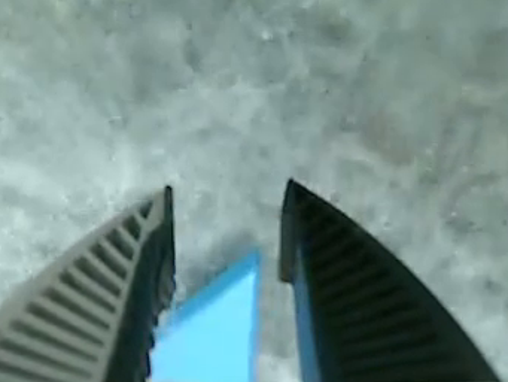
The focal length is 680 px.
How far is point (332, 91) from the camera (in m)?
0.13
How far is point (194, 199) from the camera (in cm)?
14.0
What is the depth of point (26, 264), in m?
0.15
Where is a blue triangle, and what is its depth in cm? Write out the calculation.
Location: (206, 346)
Endpoints: (168, 318), (256, 320)
Span in pixels = sqrt((256 - 168)^2 + (320 - 318)^2) = 88 px
Real span: about 1.9 cm
Depth = focal length * real span / span in pixels = 680 * 1.9 / 88 = 14.7 cm
